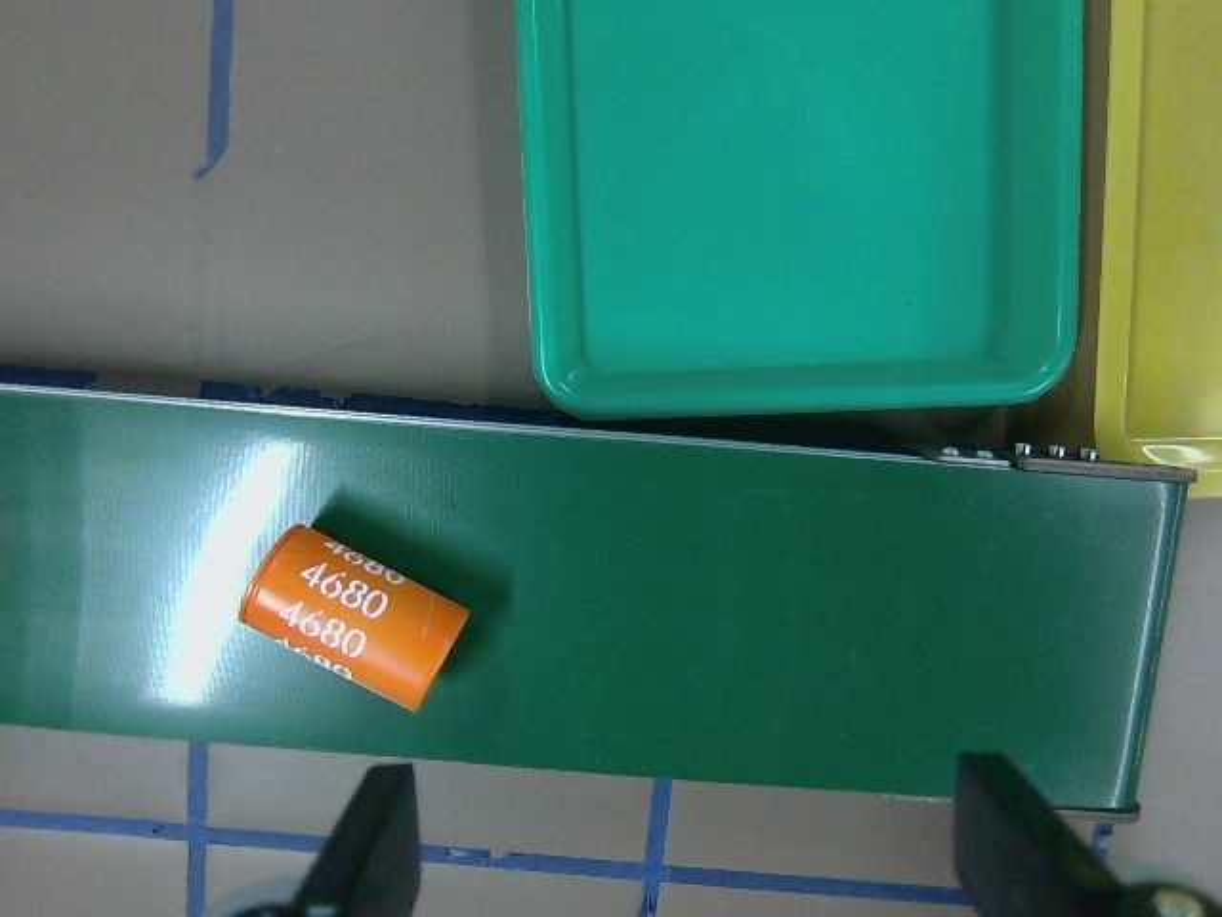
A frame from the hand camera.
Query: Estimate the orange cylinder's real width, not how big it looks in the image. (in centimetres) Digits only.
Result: 4.7
